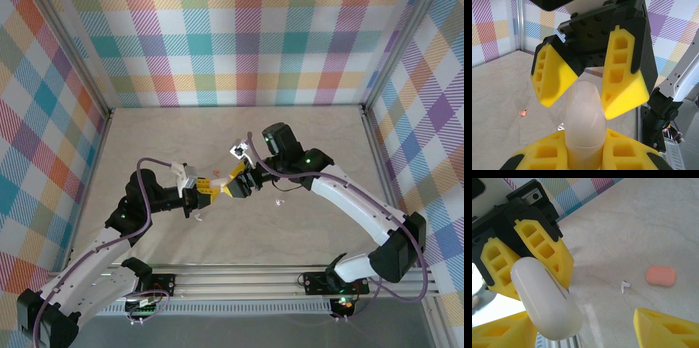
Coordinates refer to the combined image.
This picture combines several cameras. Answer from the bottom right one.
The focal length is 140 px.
Give me the depth of point 532,266. I need it in inches. Just the number.
3.4
From this vantage point, how far off is the closed orange case at 661,275? I need it in inches. Just the number.
12.4
Checking: how far is point 486,275 from my camera right now? I need it in inches. Just the number.
4.1
Point 611,203 vs the white earbud at 625,285: is the first one nearer the camera? True or false?
False
